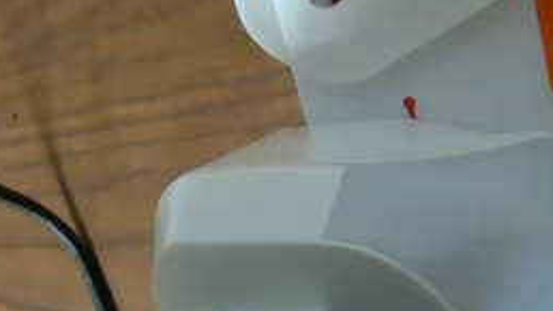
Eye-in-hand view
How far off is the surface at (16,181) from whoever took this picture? about 23.5 centimetres
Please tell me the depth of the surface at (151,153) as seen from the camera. about 18.8 centimetres
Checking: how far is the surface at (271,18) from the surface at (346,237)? about 4.5 centimetres
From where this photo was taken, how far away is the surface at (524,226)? about 7.0 centimetres
